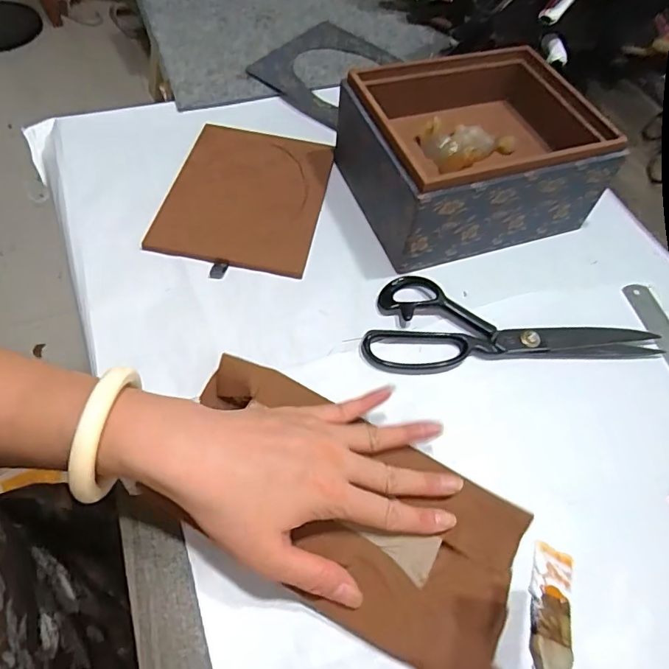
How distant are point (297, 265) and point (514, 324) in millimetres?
207

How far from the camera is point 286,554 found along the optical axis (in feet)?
0.923

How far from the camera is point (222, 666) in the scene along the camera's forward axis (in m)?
0.291

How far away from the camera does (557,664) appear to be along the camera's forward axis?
231 millimetres

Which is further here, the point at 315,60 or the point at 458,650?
the point at 315,60

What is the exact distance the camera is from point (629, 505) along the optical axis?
36.5 cm

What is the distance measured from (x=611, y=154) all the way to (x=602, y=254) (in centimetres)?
10.5

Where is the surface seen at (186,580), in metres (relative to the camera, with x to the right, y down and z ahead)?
(-0.095, 0.158, 0.318)

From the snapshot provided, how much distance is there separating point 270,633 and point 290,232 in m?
0.340

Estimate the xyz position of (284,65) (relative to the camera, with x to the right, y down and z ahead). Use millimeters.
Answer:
(-64, -345, 634)

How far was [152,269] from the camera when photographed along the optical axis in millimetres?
459

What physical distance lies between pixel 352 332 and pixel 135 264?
0.702 ft

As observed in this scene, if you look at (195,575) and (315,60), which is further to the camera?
(315,60)

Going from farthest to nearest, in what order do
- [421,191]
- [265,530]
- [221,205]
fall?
[221,205]
[421,191]
[265,530]

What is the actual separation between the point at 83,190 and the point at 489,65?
0.431 metres

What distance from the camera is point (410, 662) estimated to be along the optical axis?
301 mm

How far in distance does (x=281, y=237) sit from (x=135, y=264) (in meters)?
0.139

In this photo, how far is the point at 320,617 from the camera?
31.2 centimetres

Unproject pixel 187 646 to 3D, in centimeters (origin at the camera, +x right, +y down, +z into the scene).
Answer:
(-8.8, 18.7, 29.6)

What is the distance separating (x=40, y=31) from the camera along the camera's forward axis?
2.108m

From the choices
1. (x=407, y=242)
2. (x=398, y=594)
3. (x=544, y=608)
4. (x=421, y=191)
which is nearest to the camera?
(x=544, y=608)

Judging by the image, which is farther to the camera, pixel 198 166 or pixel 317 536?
pixel 198 166

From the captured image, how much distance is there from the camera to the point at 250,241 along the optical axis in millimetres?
479
